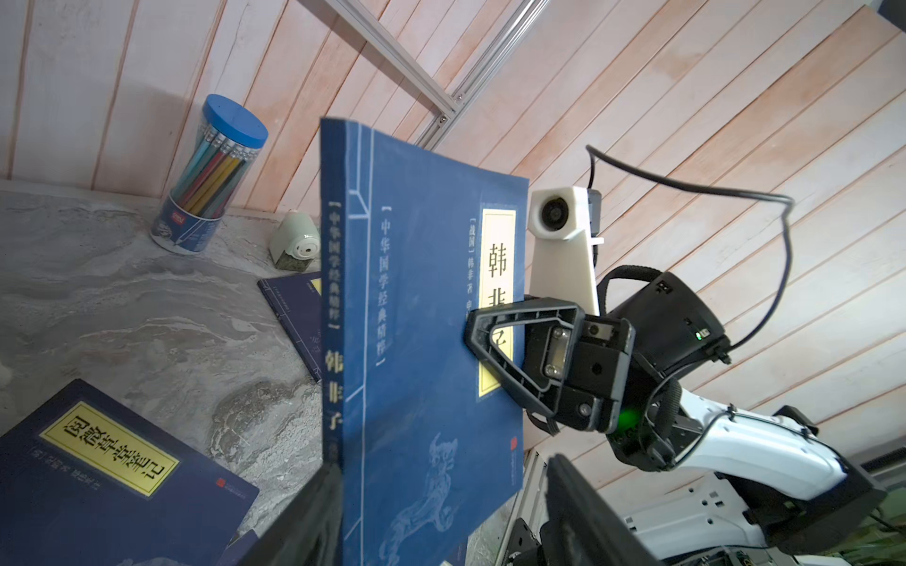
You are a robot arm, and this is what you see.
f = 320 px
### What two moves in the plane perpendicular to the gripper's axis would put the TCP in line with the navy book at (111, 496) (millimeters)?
I'd say 267 millimeters to the left and 164 millimeters down.

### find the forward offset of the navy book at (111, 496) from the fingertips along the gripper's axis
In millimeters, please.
About 94 millimeters along the axis.

